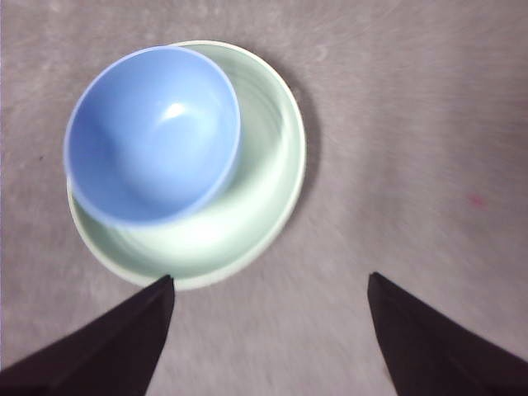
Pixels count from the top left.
Which ways, and how much each, should the gripper shift so its fingertips land on the blue bowl located at column 153, row 133? Give it in centimetres. Count left and up and forward as positive. -> (10.5, 0.5, 22.6)
